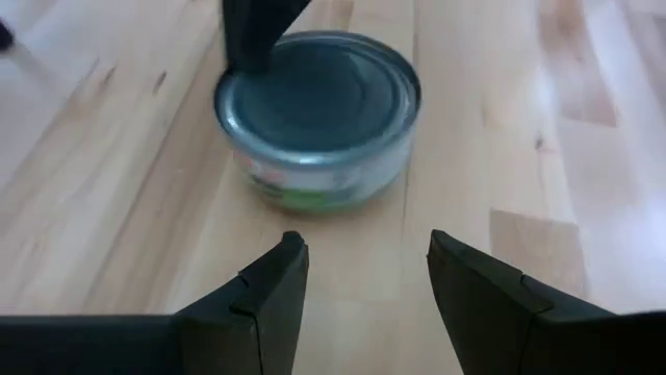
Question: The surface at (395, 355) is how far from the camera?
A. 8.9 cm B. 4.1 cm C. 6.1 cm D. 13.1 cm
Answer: D. 13.1 cm

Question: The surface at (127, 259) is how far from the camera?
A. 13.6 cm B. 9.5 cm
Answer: A. 13.6 cm

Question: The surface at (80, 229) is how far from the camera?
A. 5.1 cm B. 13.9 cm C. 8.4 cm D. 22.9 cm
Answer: B. 13.9 cm

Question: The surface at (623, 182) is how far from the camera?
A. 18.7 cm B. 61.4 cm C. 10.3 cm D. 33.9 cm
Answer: A. 18.7 cm

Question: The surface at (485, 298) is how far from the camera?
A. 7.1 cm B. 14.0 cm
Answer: A. 7.1 cm

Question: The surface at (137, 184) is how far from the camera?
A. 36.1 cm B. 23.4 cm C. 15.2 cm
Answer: C. 15.2 cm

